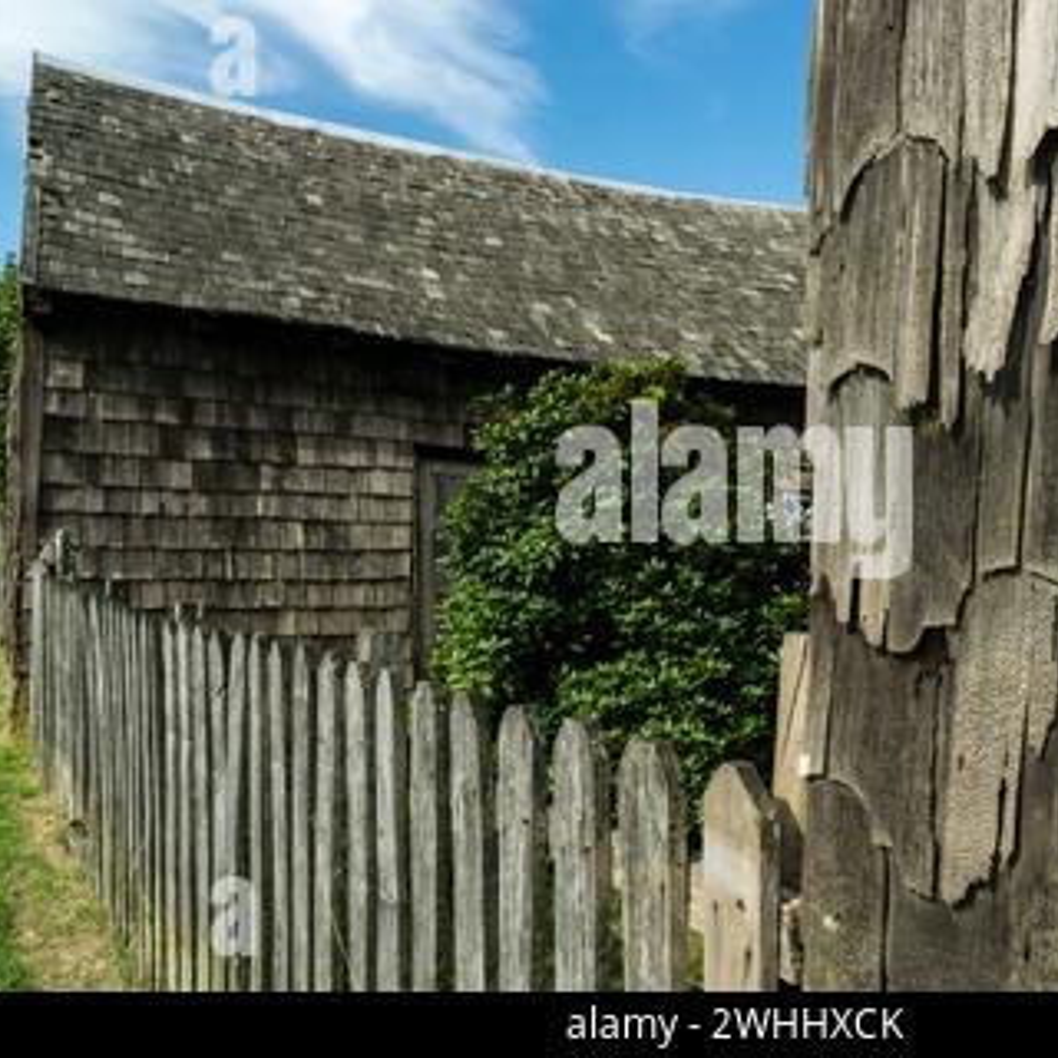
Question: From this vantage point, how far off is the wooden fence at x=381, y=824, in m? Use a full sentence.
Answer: Seen from the camera, the wooden fence at x=381, y=824 lies at a depth of 4.801 meters.

